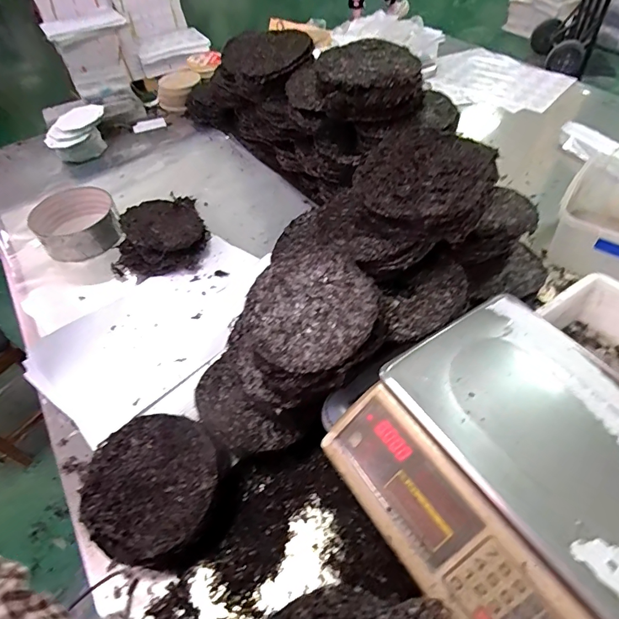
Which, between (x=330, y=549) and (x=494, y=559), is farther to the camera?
(x=330, y=549)

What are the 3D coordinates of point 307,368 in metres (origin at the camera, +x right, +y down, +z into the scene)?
(-0.003, 0.082, 0.583)

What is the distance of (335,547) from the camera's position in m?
0.65

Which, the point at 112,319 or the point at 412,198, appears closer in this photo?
the point at 412,198

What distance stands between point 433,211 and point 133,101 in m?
1.30

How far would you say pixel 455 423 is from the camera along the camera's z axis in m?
0.47

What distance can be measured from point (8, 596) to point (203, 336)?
572 millimetres

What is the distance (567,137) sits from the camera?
1.25 m

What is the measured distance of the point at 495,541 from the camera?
1.401 ft

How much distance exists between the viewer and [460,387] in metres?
0.50

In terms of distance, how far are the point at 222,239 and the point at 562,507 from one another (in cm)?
86.0

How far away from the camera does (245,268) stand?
0.99 m

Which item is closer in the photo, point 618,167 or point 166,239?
point 166,239

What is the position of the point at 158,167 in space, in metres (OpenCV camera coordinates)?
(-0.460, -0.431, 1.287)

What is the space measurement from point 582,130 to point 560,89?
1.123 ft

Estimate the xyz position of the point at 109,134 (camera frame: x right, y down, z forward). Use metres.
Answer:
(-0.656, -0.574, 1.384)

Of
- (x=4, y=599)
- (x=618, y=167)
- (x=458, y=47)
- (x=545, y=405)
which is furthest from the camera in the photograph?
(x=458, y=47)

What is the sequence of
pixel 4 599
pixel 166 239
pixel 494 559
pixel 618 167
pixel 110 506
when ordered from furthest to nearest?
pixel 618 167
pixel 166 239
pixel 110 506
pixel 494 559
pixel 4 599

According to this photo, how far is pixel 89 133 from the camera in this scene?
1322 millimetres

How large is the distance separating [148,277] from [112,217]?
0.608 ft

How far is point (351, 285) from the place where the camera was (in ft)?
2.03

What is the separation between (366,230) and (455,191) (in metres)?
0.15

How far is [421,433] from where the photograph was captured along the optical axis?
0.49m
